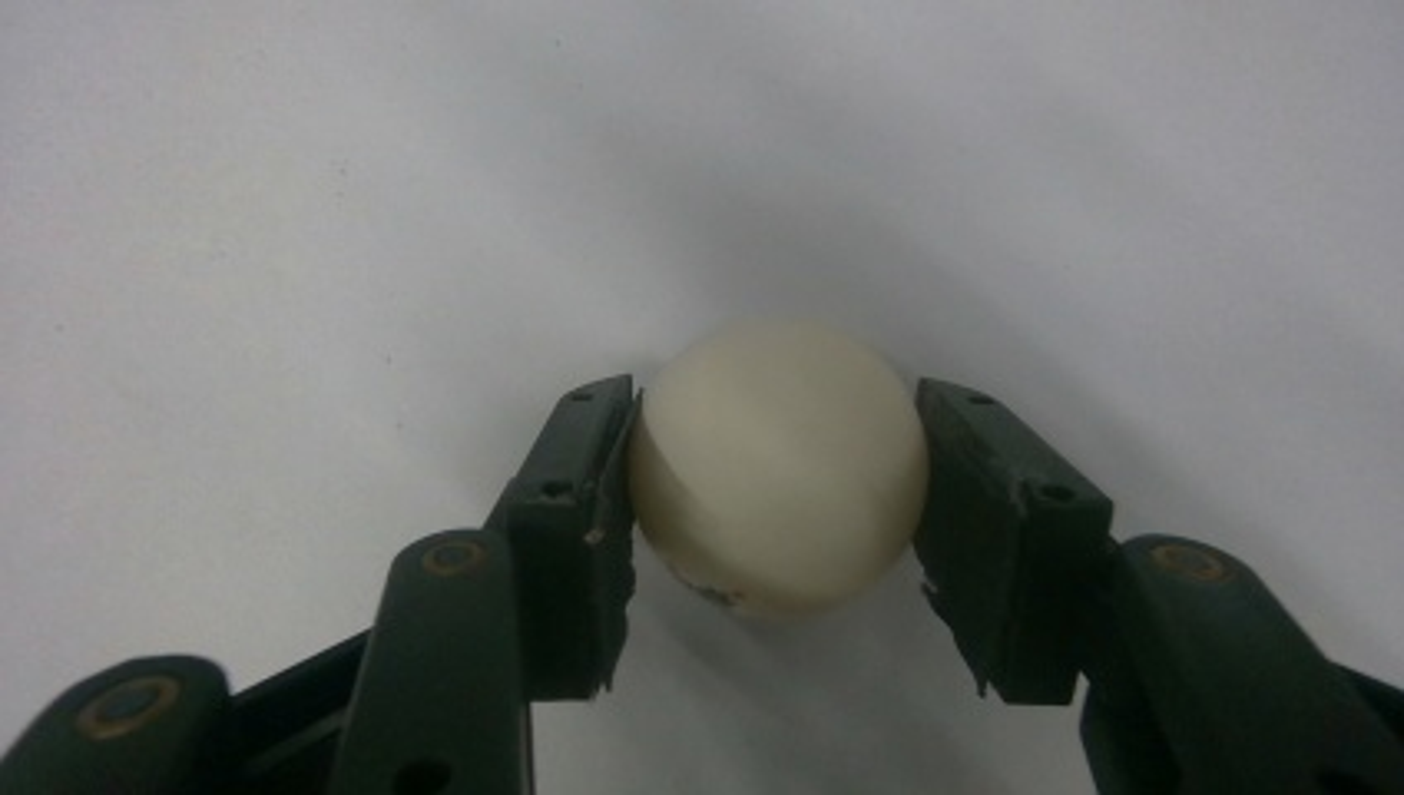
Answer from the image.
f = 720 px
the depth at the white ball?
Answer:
3.3in.
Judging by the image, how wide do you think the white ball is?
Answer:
Probably around 1.4in.
